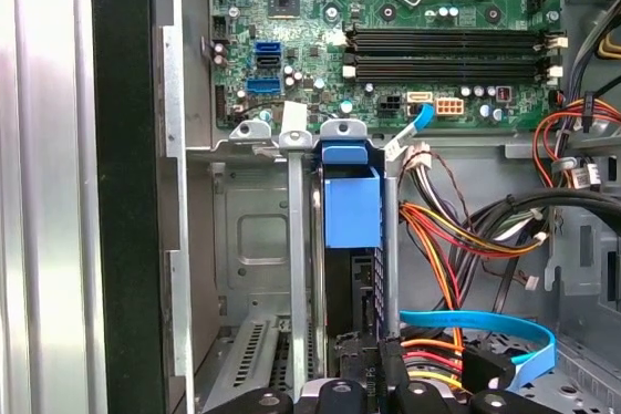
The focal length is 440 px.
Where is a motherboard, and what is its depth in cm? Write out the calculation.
Pixel: (368, 20)
Edge pixels: (211, 24), (559, 24)
Size in the image = 559 - 211 = 348 px
Real size ~ 24.8 cm
Depth = focal length * real size / size in the image = 440 * 24.8 / 348 = 31.4 cm
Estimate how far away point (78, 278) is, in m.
0.32
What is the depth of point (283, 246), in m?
0.32
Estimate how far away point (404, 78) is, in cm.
30.5
